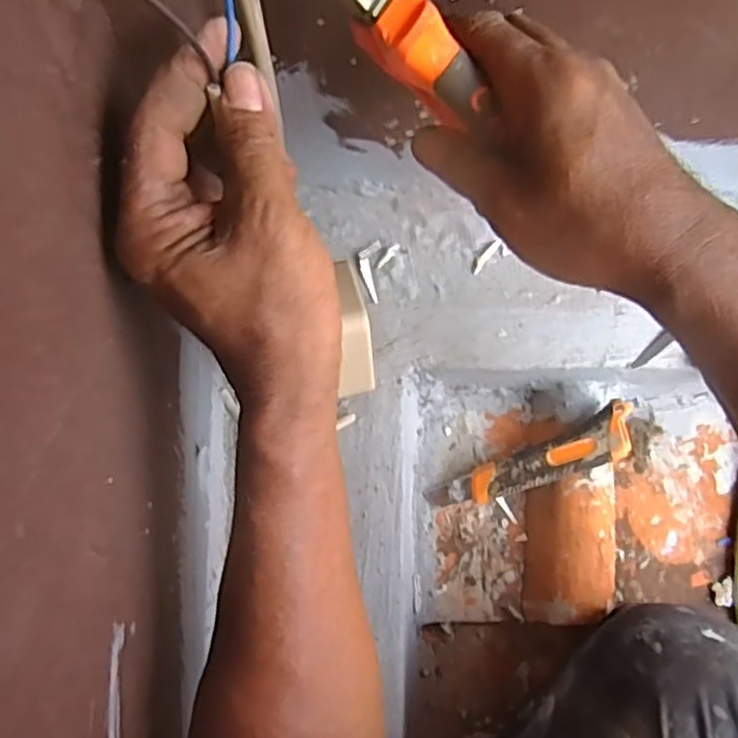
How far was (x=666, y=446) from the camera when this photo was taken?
57.5 centimetres

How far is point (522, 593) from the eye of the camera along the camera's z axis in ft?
1.799

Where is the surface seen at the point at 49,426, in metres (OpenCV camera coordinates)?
(-0.112, 0.022, 0.240)

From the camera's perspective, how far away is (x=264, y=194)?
0.919ft

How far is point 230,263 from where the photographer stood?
277 mm

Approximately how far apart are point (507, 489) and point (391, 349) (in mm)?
144

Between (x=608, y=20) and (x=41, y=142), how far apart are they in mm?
293

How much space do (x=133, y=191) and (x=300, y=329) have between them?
83 mm

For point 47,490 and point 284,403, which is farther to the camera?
point 284,403

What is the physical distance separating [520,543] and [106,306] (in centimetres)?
39.3

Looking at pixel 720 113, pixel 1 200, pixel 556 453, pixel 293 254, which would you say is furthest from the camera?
pixel 556 453

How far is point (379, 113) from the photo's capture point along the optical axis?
1.504ft

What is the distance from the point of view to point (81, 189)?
0.903ft

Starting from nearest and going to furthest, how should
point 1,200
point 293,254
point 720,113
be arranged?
point 1,200 → point 293,254 → point 720,113

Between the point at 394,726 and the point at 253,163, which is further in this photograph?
the point at 394,726

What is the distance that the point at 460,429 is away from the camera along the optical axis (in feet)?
1.891

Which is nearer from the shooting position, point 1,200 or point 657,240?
point 1,200

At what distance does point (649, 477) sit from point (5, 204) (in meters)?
0.514

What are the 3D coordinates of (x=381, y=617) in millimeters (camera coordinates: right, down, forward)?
(9, 181, 477)

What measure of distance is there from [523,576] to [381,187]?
32.4 centimetres

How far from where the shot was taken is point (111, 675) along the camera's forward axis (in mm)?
285

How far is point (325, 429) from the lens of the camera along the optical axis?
0.312 meters

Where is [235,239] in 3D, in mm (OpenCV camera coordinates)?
(-52, -48, 279)
